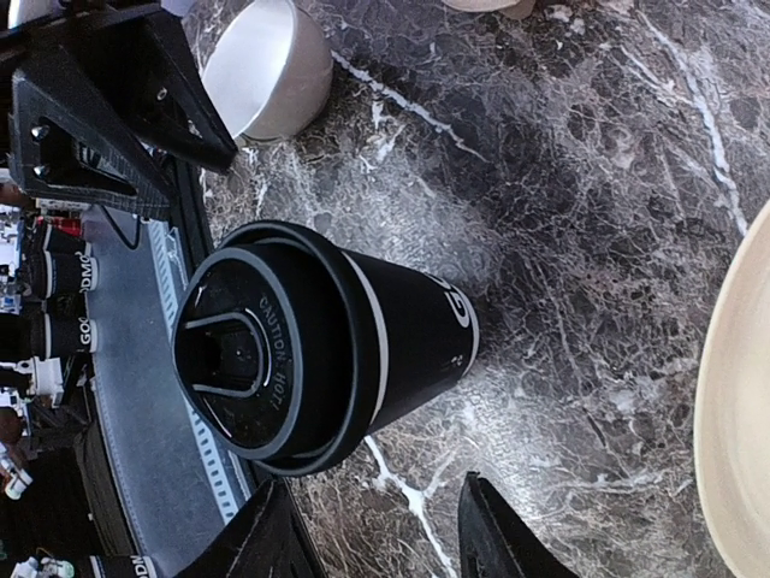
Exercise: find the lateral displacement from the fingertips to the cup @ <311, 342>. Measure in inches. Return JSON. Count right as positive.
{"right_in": -0.7}
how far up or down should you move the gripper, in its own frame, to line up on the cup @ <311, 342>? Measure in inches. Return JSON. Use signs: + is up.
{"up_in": 1.2}
